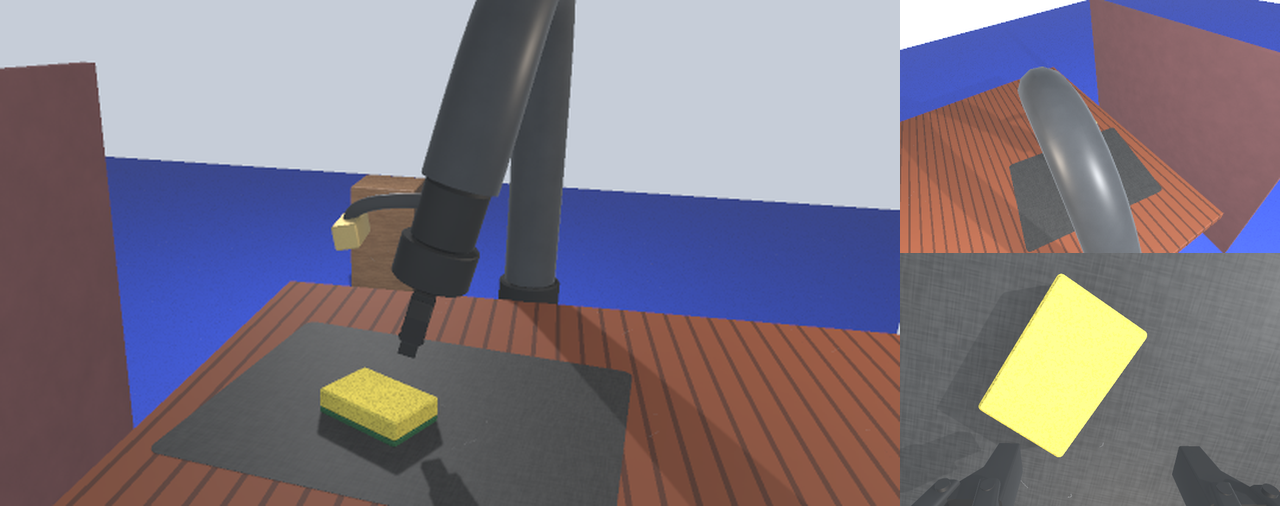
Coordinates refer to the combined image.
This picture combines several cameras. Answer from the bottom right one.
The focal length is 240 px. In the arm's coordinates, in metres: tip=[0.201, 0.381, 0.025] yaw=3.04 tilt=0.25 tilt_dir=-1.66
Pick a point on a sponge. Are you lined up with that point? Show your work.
Sponge: at (1062, 366)
Where the gripper would land: (1089, 405)
Offset right in the image ~ -0.019 m
Offset up in the image ~ 0.033 m
Image right, in the arm's axes = (cos(yaw), sin(yaw)) = (cos(3.04), sin(3.04)) = (-0.995, 0.101)
Image up, in the arm's axes = (-sin(yaw), cos(yaw)) = (-0.101, -0.995)
Move = offset right * image right + offset up * image up = -0.019 * (-0.995, 0.101) + 0.033 * (-0.101, -0.995) = (0.016, -0.035) m
Goal = tip + move = (0.201, 0.381) + (0.016, -0.035) = (0.217, 0.346) m
Distance to move = sqrt(0.016**2 + (-0.035)**2) = 0.038 m
Lined up (within 0.02 m)? 0.038 >= 0.02, so no
